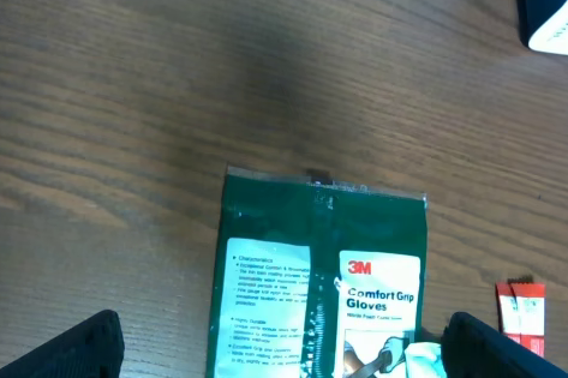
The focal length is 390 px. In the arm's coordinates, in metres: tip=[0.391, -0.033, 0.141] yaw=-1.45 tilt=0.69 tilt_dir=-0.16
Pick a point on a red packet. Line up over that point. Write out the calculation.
Red packet: at (519, 295)
Spot straight below the gripper: (224, 300)
Gap right in the image: about 0.207 m
Gap up in the image: about 0.002 m
Image right, in the arm's axes = (cos(yaw), sin(yaw)) = (cos(-1.45), sin(-1.45)) = (0.121, -0.993)
Image up, in the arm's axes = (-sin(yaw), cos(yaw)) = (0.993, 0.121)
Move = gap right * image right + gap up * image up = 0.207 * (0.121, -0.993) + 0.002 * (0.993, 0.121) = (0.027, -0.205) m
Target = tip + move = (0.391, -0.033) + (0.027, -0.205) = (0.418, -0.238) m
Length of the move = sqrt(0.027^2 + (-0.205)^2) = 0.207 m
Lined up already (within 0.02 m)? 0.207 >= 0.02, so no
